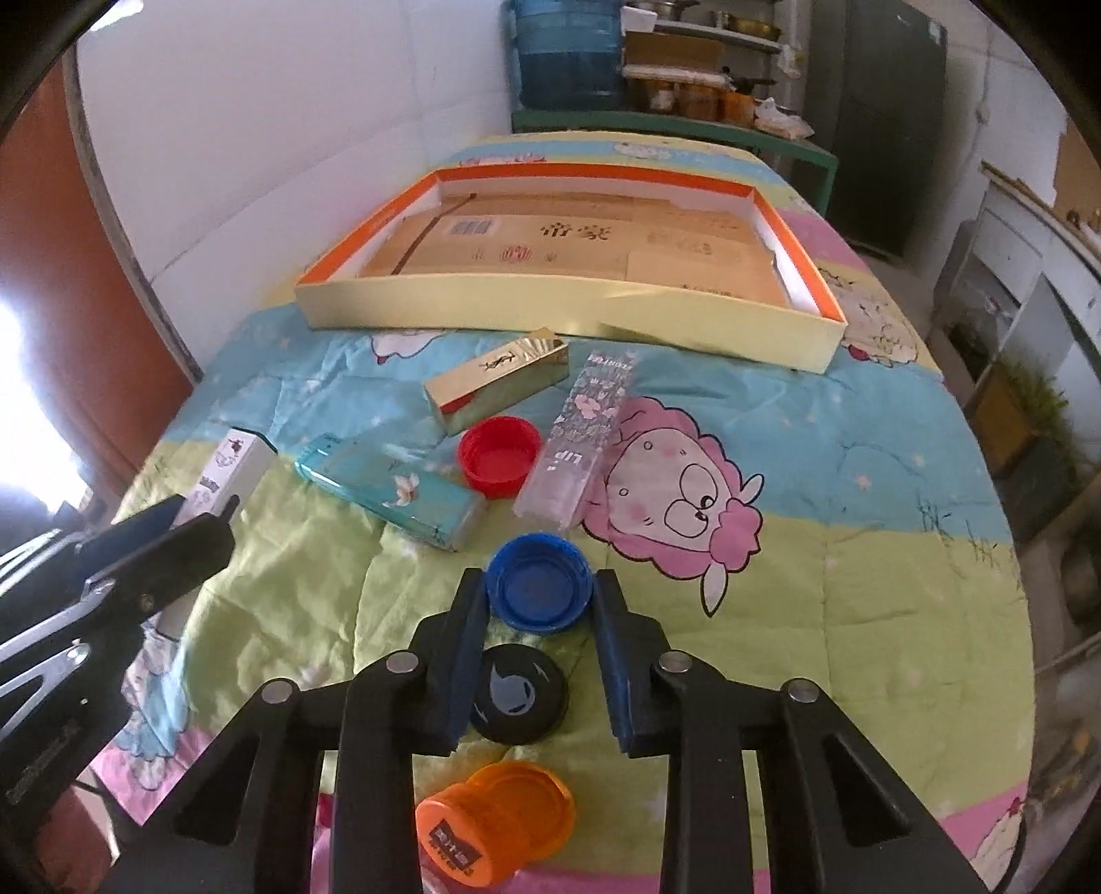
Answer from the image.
[request] With the camera as the reference point, is the black lid at (521, 699) closer or farther than the small gold box at (464, 395)?
[reply] closer
[request] Is the small gold box at (464, 395) less broad than 4.7 centimeters? (Y/N)
[reply] Y
[request] Along the camera's axes, how far is it from the small gold box at (464, 395) to the blue bottle cap at (537, 578) in each of left/right, up/down and forward/back? Give it in centimeters. Roughly is fine. Use signs: + is right and up and forward.
[reply] [+3, -6, -4]
[request] In the image, should the orange lid at (529, 793) move up or down to reach the blue bottle cap at (537, 578)?
[reply] up
[request] From the black lid at (521, 699), in which camera directions and by how much does the orange lid at (529, 793) lie? Left/right, up/down, forward/back please. Give it in centimeters. Roughly is fine. Count right and up and forward as positive.
[reply] [+0, -2, -2]
